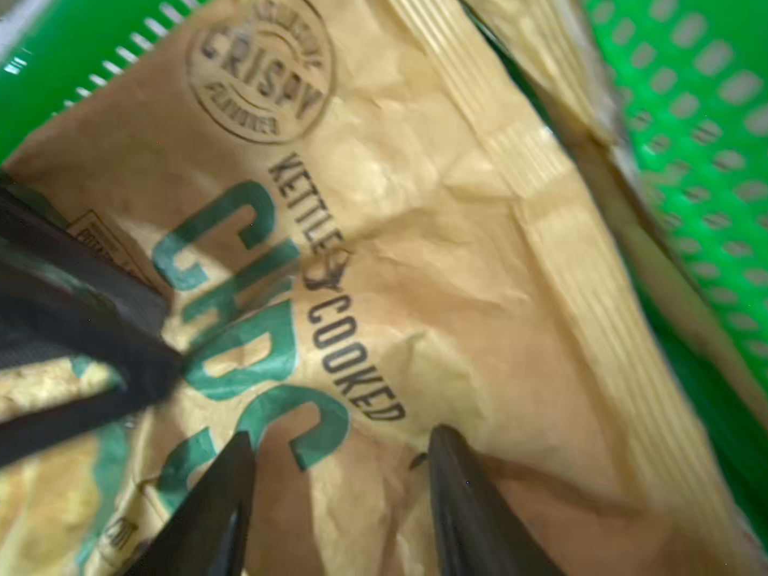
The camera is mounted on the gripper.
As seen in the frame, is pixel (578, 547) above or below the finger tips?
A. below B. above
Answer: A. below
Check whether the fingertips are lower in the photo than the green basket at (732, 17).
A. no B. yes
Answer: B. yes
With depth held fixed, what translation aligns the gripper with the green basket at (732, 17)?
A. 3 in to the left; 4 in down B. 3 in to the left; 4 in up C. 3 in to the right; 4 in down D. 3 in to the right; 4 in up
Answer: D. 3 in to the right; 4 in up
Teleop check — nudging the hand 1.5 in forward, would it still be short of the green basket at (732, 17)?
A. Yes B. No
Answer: B. No
